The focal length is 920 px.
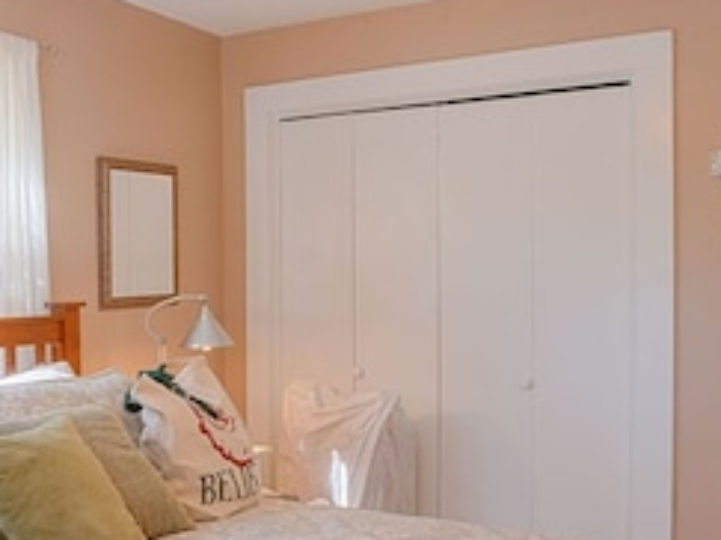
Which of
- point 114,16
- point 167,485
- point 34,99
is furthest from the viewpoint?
point 114,16

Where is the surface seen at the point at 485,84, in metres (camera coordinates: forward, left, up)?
(3.77, -0.47, 0.73)

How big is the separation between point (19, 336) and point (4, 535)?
1.19 m

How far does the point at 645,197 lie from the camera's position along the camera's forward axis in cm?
355

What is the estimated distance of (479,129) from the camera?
3.84 meters

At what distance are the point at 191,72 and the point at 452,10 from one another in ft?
3.79

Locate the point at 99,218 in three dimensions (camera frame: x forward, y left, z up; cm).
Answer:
(348, 102, 20)

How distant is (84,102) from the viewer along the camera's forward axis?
3.43 m

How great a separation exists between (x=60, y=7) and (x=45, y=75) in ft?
0.93

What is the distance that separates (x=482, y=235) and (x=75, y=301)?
1.64 metres

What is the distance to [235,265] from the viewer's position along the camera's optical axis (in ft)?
13.9

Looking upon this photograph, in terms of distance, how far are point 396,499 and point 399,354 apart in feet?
2.04

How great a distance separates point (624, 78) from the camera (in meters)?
3.59

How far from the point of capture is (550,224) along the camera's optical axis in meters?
3.71

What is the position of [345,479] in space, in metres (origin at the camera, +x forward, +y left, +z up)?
(3.52, 0.07, -0.80)

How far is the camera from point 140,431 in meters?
2.46

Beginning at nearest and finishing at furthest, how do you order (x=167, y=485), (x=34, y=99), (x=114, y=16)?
(x=167, y=485) → (x=34, y=99) → (x=114, y=16)

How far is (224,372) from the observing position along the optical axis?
4.24 meters

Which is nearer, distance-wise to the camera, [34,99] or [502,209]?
[34,99]

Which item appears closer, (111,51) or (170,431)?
(170,431)

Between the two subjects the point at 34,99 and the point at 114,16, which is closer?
the point at 34,99

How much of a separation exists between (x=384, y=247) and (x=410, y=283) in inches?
7.7

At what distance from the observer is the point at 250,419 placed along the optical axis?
422 cm
